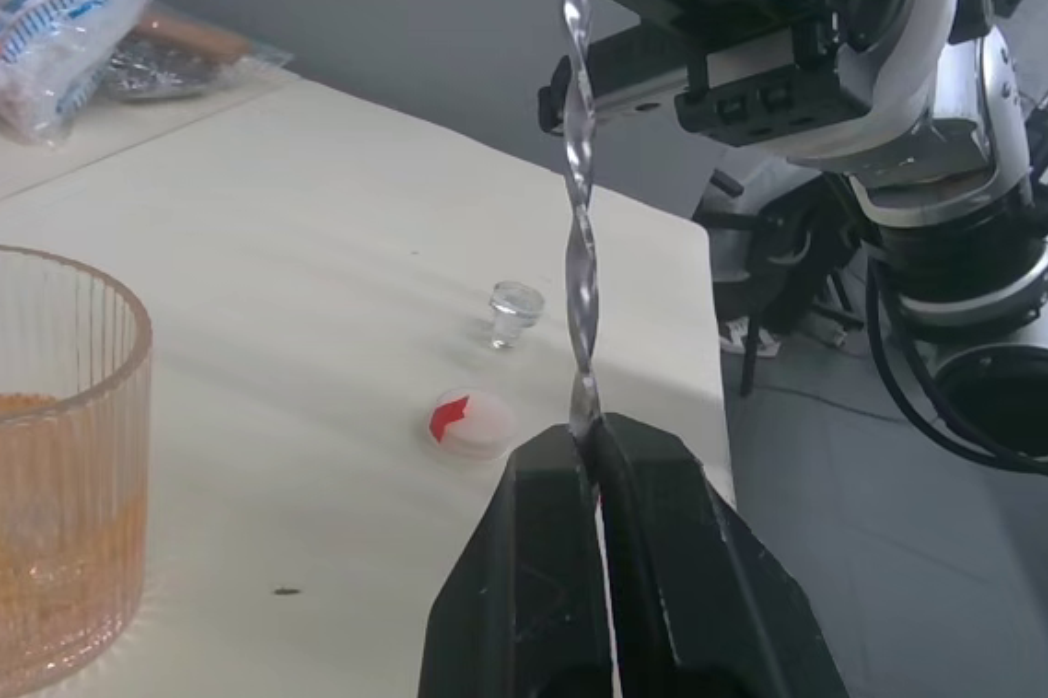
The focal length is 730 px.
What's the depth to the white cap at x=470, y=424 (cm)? It's 31.4 cm away.
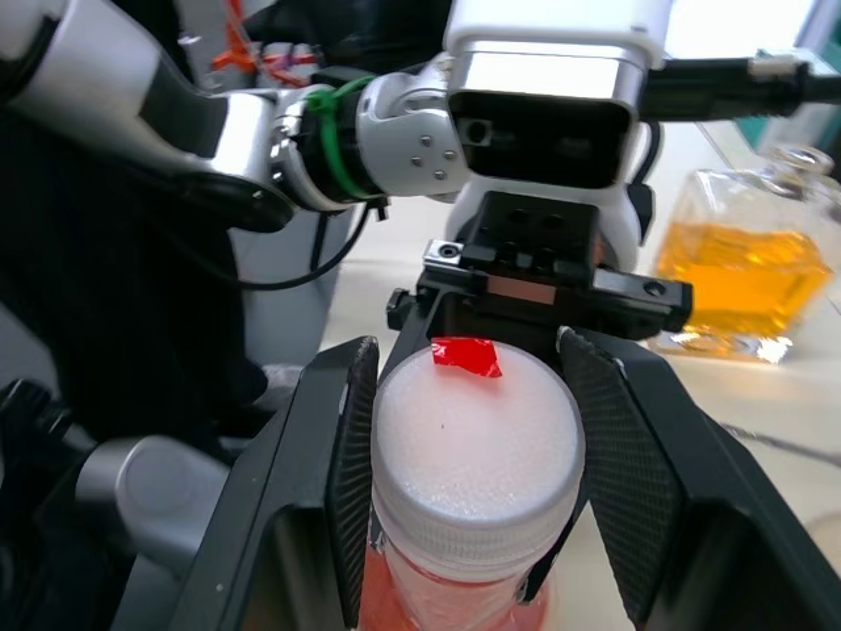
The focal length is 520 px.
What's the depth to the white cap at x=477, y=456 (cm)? It's 8.3 cm away.
